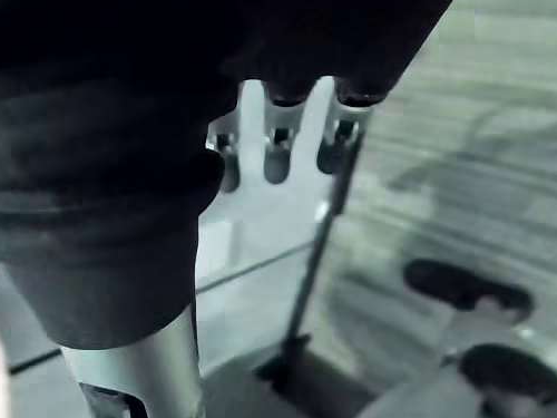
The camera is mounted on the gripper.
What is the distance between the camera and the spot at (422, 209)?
67.1 cm
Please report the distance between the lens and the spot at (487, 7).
55.8 cm
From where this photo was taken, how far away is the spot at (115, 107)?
4.6 cm
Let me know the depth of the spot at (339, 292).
81.0 cm
